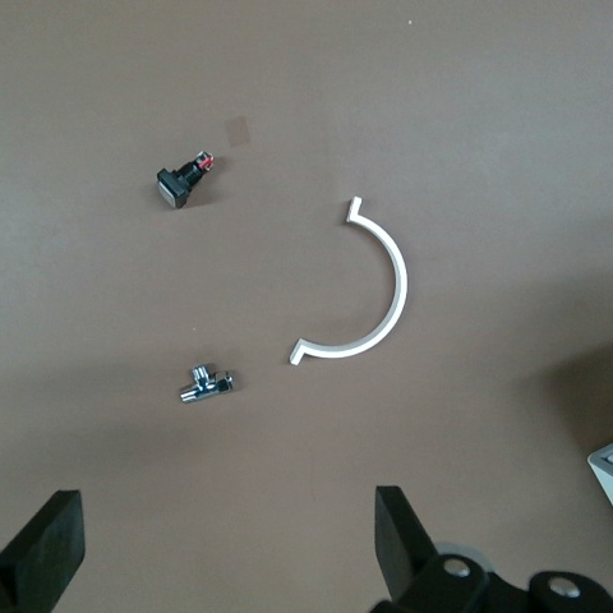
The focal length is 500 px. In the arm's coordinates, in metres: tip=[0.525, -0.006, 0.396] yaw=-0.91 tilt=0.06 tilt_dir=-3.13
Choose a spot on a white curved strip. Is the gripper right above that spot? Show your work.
White curved strip: at (305, 348)
Spot straight below the gripper: (267, 318)
Error right in the picture ≈ 0.042 m
Error up in the picture ≈ -0.030 m
Picture right, in the arm's axes = (cos(yaw), sin(yaw)) = (cos(-0.91), sin(-0.91)) = (0.614, -0.790)
Picture up, in the arm's axes = (-sin(yaw), cos(yaw)) = (0.790, 0.614)
Move = error right × picture right + error up × picture up = 0.042 × (0.614, -0.790) + (-0.030) × (0.790, 0.614) = (0.002, -0.052) m
Target = tip + move = (0.525, -0.006) + (0.002, -0.052) = (0.527, -0.058) m
Length of the move = √(0.002² + (-0.052)²) = 0.052 m
Lined up (within 0.02 m)? 0.052 ≥ 0.02, so no
